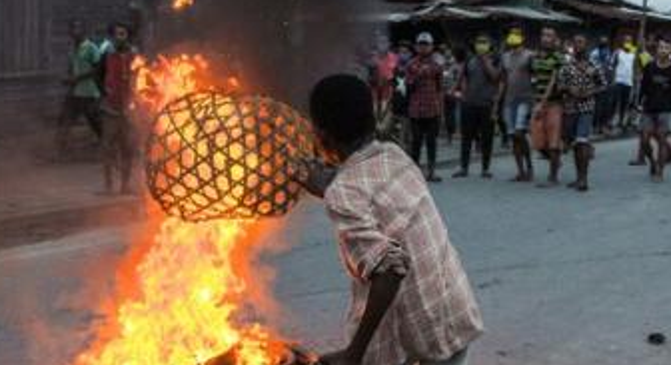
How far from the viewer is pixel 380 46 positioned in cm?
1237

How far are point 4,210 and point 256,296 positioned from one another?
3704 millimetres

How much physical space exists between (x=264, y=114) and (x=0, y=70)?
9694mm

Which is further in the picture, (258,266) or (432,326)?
(258,266)

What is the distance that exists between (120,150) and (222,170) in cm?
662

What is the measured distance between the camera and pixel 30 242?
7.71 meters

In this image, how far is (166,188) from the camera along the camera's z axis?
357 centimetres

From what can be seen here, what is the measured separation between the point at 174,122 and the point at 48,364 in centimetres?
165

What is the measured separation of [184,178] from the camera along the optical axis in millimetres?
3514

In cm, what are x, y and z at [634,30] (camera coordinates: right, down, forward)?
(844, -429, 2643)

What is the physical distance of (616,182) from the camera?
10782 millimetres

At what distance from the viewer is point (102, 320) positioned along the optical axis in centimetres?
531

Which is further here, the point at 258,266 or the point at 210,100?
the point at 258,266

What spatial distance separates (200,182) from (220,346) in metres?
0.96

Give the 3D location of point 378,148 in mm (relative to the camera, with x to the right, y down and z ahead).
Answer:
(126, -100, 2769)

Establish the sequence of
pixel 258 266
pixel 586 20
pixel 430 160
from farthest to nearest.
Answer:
pixel 586 20 → pixel 430 160 → pixel 258 266

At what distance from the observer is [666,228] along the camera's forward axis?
799 centimetres

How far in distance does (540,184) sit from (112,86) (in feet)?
15.4

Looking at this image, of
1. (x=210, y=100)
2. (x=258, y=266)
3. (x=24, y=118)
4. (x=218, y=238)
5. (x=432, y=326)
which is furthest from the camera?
(x=24, y=118)

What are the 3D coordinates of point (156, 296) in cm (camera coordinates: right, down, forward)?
(-77, 49, 423)

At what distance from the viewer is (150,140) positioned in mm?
3577

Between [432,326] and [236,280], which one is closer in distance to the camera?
[432,326]

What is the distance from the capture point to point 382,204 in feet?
8.80
